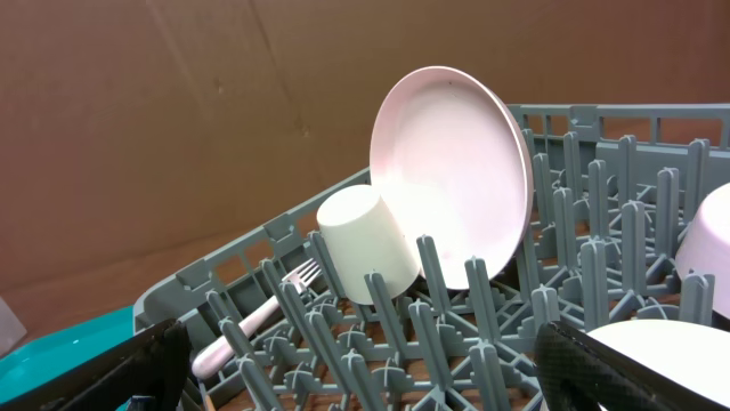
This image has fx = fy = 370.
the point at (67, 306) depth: 62.0 cm
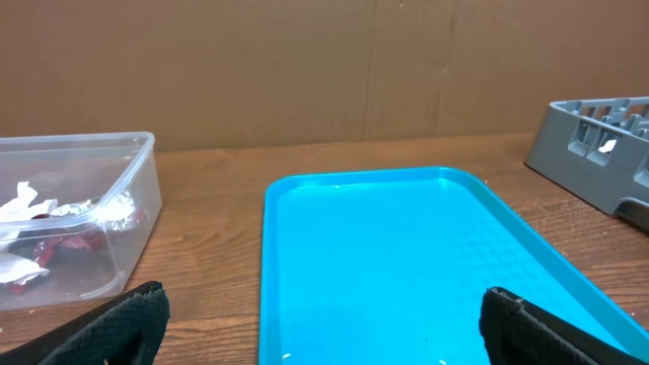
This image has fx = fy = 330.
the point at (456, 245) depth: 37.1 cm
